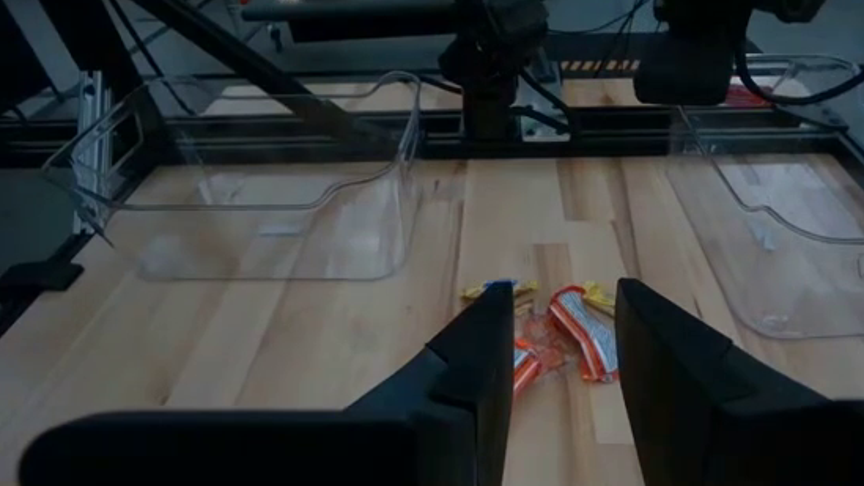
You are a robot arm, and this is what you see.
1. Looking at the gripper, is the red Hi-Chew sweet at (567,307) off to its left or its right?
[A] right
[B] left
A
2. Estimate the camera's range to the red Hi-Chew sweet at (567,307).
[A] 363 mm
[B] 574 mm
[C] 1439 mm
[D] 909 mm
A
